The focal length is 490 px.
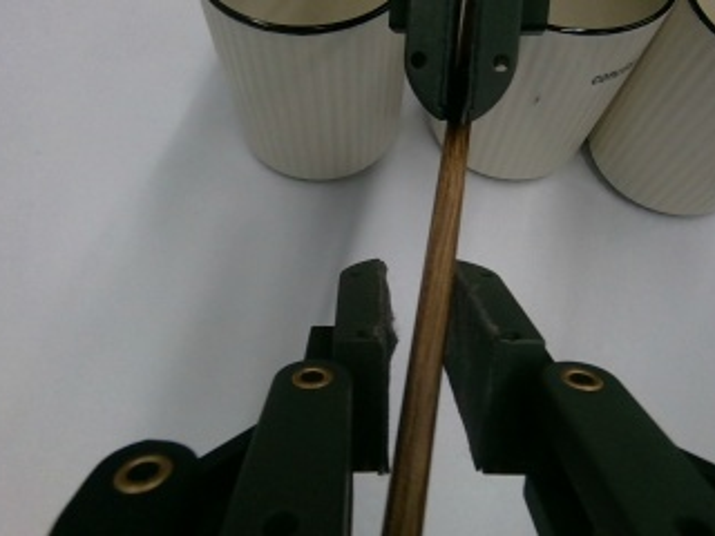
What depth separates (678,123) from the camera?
0.203 m

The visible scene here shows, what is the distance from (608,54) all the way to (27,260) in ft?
0.901

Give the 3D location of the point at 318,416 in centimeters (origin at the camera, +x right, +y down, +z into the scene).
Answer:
(-0.5, 2.0, 6.5)

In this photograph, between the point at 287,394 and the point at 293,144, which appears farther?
the point at 293,144

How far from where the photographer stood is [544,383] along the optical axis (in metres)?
0.071

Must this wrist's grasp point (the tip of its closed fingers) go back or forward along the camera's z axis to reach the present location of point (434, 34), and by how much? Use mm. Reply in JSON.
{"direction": "back", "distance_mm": 20}

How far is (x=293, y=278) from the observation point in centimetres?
23.5

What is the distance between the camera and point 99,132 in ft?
0.899

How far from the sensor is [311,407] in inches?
2.62

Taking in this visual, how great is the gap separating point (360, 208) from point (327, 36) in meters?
0.095

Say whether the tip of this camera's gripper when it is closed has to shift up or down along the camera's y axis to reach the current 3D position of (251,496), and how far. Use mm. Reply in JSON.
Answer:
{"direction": "down", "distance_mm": 17}

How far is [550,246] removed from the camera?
0.242 meters

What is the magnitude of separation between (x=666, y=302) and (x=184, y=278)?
0.233 m

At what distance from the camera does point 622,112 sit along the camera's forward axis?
225 mm

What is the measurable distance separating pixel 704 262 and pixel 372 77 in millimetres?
189

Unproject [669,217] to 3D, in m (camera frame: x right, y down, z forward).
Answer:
(0.164, -0.026, 0.248)

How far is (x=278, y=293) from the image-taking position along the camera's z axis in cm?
23.2

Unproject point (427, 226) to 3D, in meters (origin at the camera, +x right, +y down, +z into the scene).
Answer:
(0.036, -0.021, 0.247)

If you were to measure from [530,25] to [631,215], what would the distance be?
0.186 m

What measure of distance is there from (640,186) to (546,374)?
0.209 metres

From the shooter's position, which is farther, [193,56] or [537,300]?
[193,56]

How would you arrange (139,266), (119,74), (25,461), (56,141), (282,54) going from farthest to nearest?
1. (119,74)
2. (56,141)
3. (139,266)
4. (25,461)
5. (282,54)

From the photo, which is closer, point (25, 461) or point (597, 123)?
point (25, 461)

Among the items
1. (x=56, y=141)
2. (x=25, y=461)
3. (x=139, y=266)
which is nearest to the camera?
(x=25, y=461)

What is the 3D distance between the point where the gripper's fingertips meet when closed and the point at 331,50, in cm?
11.2

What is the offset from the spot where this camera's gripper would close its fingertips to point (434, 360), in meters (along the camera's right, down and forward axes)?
(0.000, 0.008, -0.030)

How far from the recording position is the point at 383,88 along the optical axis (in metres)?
0.211
